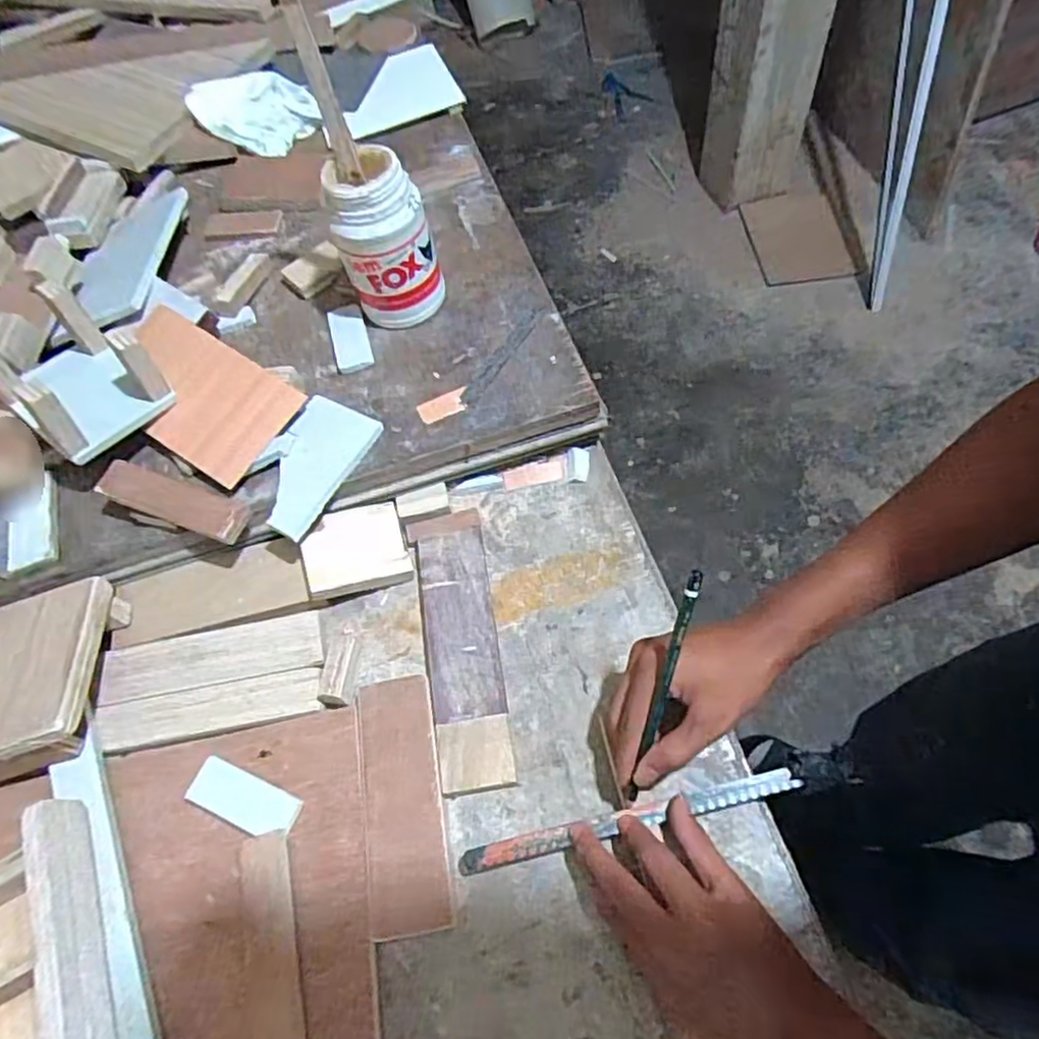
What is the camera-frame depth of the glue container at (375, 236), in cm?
55.7
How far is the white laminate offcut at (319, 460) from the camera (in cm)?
52.5
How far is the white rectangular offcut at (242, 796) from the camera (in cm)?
44.8
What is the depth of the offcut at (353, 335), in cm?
59.6
